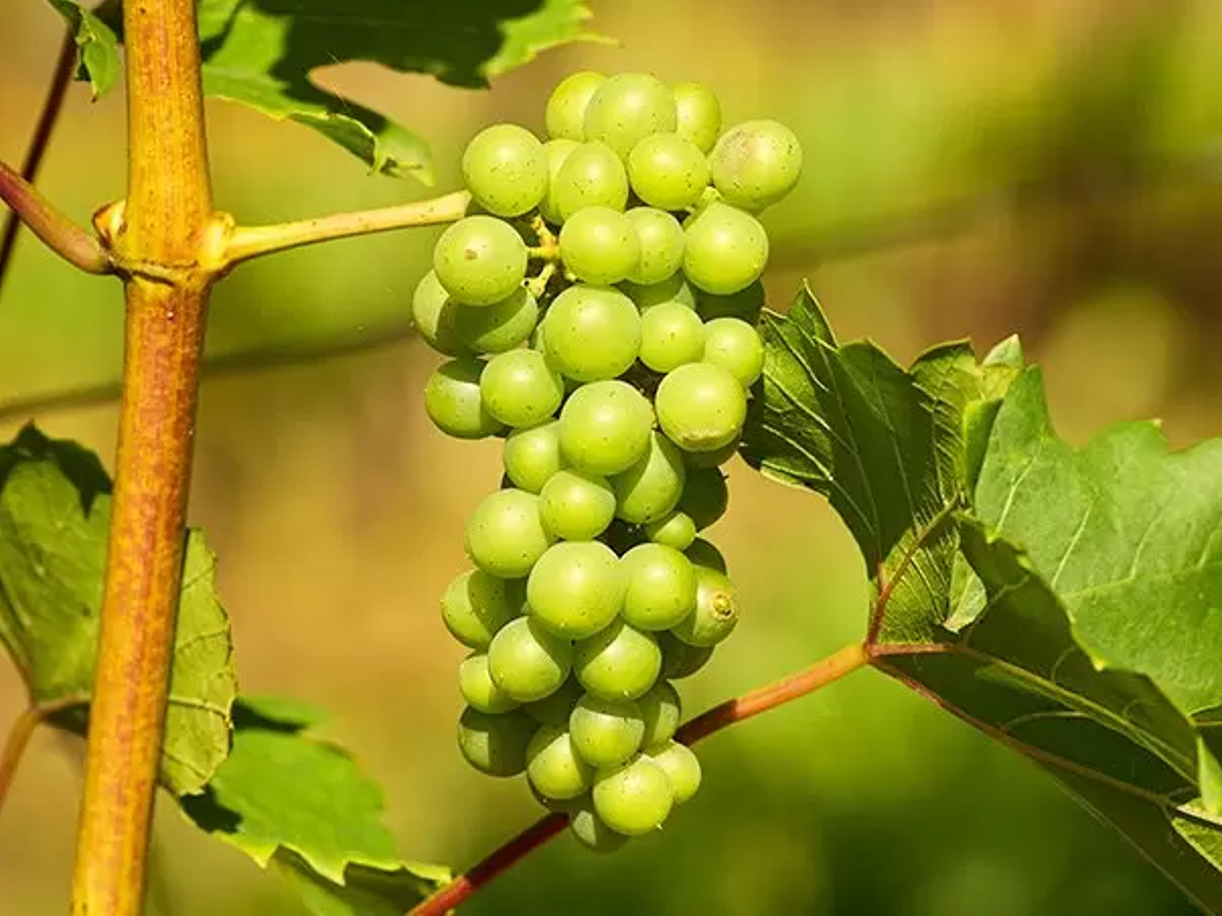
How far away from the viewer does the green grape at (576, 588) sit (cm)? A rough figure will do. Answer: That's 40 centimetres.
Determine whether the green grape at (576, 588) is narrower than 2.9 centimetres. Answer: Yes
